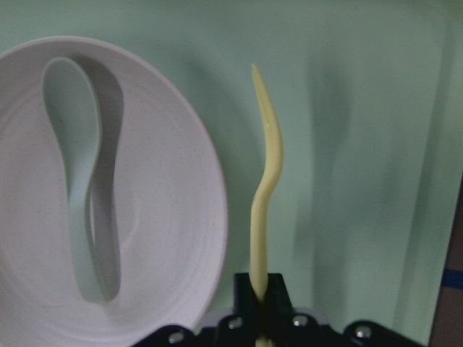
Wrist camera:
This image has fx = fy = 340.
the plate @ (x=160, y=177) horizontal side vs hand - left
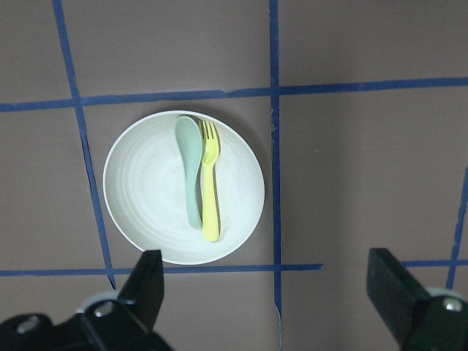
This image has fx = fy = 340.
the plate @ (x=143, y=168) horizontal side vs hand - left
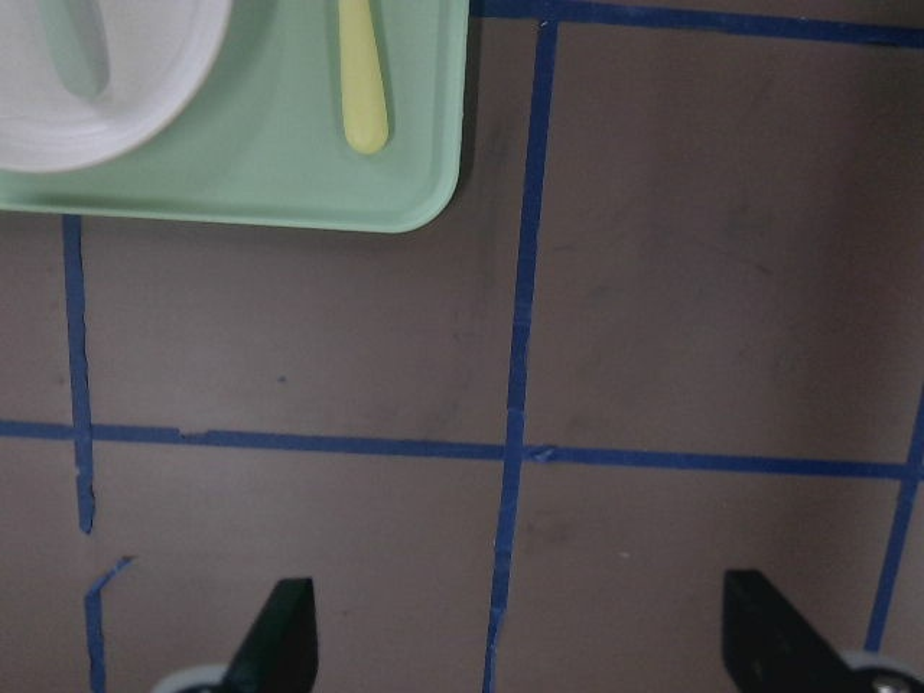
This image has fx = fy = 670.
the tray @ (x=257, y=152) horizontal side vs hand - left
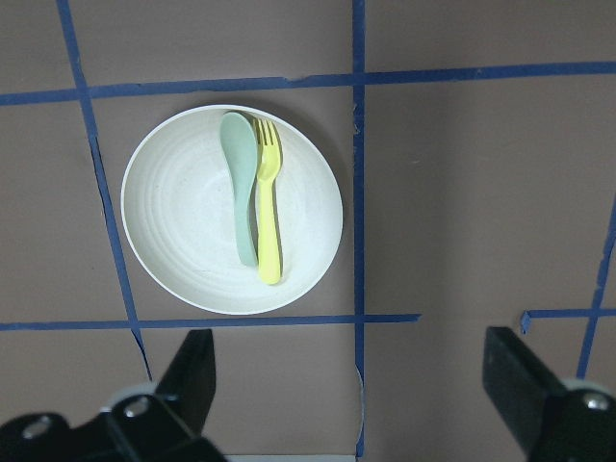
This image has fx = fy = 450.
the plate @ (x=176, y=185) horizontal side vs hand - left
